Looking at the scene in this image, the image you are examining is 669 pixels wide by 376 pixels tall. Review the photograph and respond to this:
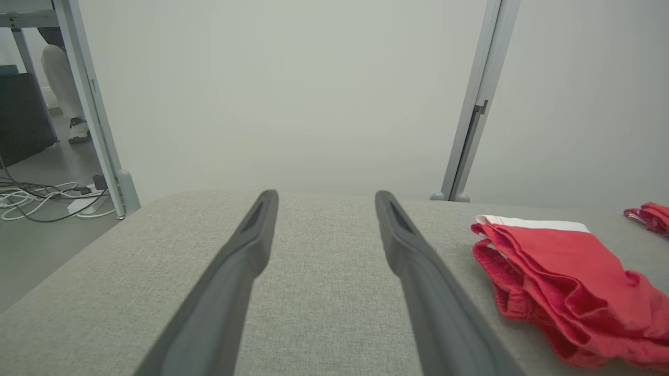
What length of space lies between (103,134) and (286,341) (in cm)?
97.9

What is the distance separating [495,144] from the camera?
2.230 feet

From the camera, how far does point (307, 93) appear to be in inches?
25.95

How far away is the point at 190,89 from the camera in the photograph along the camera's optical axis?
2.227 feet

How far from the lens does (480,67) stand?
0.603m

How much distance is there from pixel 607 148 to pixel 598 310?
0.760 m

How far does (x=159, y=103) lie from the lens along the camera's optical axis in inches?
27.64

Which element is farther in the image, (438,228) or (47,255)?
(47,255)

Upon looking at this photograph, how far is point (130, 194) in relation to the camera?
2.811 ft

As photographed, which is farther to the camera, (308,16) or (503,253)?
(308,16)

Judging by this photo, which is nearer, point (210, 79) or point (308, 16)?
point (308, 16)

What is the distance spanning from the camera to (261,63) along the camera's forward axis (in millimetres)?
636

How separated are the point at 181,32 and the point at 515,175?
0.955 meters

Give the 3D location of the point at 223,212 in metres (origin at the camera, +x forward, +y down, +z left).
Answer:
(0.389, 0.048, 0.167)

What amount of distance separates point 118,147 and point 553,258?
3.408ft

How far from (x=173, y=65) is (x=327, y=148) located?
0.456m

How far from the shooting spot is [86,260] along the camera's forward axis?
11.62 inches

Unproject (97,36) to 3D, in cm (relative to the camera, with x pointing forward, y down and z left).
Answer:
(63.4, -37.6, 61.3)

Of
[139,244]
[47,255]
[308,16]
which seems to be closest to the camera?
[139,244]

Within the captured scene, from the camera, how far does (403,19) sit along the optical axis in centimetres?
57.0

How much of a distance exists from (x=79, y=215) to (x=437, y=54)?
1.489 meters

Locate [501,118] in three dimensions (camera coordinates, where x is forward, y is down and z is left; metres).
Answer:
(0.648, -0.161, -0.427)

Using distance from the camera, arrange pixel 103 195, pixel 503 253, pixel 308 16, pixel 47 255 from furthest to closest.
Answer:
pixel 103 195, pixel 47 255, pixel 308 16, pixel 503 253
